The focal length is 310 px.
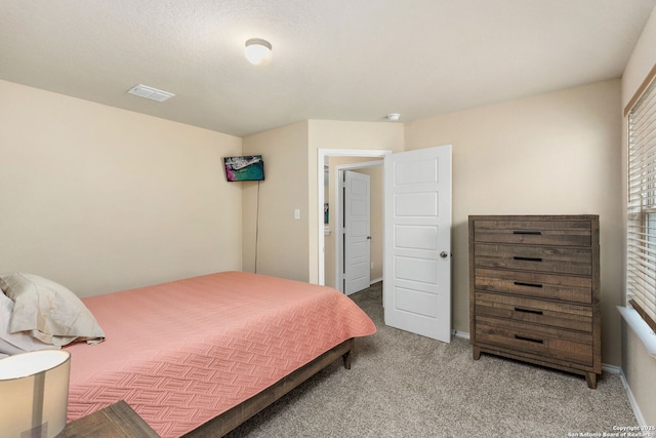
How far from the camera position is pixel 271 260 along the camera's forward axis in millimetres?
3746

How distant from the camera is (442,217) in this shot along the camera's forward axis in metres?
3.01

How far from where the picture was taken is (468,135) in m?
3.06

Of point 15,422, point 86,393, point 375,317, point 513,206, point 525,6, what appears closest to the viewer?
point 15,422

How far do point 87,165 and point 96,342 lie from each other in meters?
2.00

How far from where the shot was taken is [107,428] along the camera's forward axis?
2.80ft

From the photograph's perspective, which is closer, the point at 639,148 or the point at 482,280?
the point at 639,148

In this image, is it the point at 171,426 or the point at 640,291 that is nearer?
the point at 171,426

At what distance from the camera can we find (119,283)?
9.87 ft

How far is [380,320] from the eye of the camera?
11.9 feet

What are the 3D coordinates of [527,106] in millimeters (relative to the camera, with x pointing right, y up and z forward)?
(1792, 1014, 2742)

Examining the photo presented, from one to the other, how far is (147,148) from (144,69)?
1.18 metres

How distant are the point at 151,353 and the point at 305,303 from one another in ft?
3.26

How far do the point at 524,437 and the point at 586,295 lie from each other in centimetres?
112

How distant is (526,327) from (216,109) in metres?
3.34

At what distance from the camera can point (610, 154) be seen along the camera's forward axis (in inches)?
95.0

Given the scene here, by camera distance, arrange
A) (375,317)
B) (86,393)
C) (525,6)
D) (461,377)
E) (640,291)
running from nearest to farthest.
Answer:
(86,393)
(525,6)
(640,291)
(461,377)
(375,317)

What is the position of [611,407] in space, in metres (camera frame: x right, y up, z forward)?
(1.80, -1.20, 1.94)

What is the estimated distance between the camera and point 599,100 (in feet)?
8.02

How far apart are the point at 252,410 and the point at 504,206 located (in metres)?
2.66

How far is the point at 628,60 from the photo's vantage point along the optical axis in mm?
2082

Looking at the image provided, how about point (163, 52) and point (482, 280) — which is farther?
point (482, 280)

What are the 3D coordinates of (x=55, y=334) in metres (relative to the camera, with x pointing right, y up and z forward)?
(-1.25, -0.53, 1.40)
